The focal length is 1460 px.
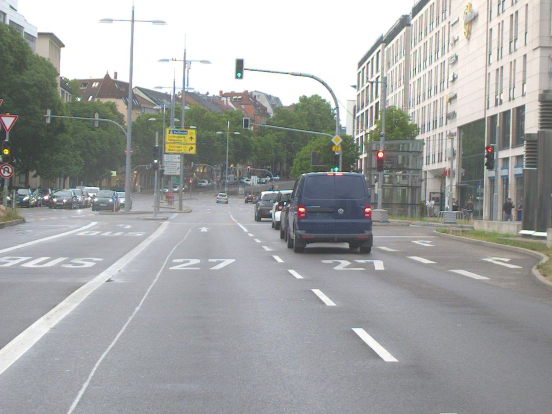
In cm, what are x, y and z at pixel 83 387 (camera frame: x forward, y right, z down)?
(1146, -151, 141)

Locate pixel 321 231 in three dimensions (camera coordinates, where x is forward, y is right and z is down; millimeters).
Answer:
(35021, 1095, 574)

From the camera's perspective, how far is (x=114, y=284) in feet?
74.8

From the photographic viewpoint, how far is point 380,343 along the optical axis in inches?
586

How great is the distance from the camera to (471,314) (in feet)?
59.9

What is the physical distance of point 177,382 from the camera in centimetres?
1189

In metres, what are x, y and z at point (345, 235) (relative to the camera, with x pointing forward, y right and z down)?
(35.00, 1.66, 0.67)

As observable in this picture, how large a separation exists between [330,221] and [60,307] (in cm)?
1723

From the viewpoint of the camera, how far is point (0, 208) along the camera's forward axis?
57.4 meters

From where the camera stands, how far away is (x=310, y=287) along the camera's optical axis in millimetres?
22333

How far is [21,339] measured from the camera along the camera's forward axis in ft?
48.6

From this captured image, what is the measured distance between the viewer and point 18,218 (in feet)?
181

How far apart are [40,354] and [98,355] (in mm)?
555

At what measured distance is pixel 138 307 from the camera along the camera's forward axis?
18.6m
